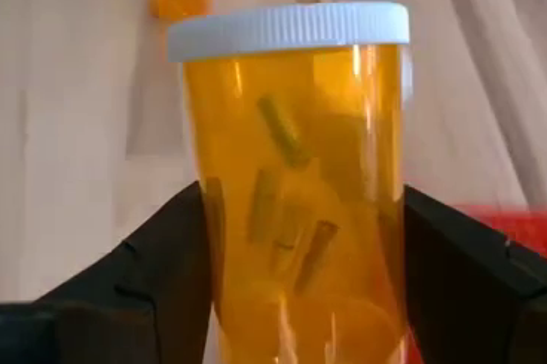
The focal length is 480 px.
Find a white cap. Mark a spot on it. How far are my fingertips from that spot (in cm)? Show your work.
Where the fingertips would meet: at (310, 198), depth ≈ 10.9 cm
White cap: at (286, 26), depth ≈ 7.3 cm
Forward = object depth - fingertip depth = 7.3 - 10.9 = -3.6 cm
Right of the fingertips ≈ -0.7 cm
Down from the fingertips ≈ -3.2 cm
Straight-line distance = √(forward² + right² + down²) = √((-3.6)² + (-0.7)² + (-3.2)²) = 4.9 cm
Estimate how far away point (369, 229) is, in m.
0.080
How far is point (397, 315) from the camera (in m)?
0.084
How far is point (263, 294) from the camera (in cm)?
8.0
